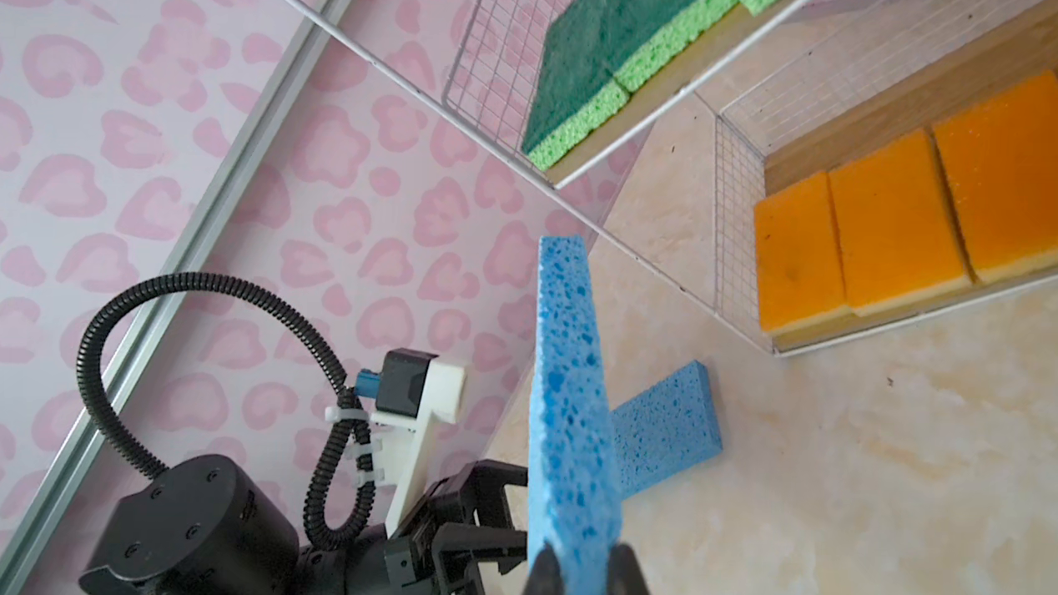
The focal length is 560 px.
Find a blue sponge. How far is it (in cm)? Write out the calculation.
Position in the image: (667, 431)
Endpoints: (644, 391), (682, 470)
Size in the image = sqrt((682 - 644)^2 + (470 - 391)^2) = 88 px
True size ≈ 7.7 cm
Distance from the camera = focal length * true size / size in the image = 560 * 7.7 / 88 = 49.0 cm
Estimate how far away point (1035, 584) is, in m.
0.278
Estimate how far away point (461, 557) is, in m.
0.255
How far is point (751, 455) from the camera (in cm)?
42.9
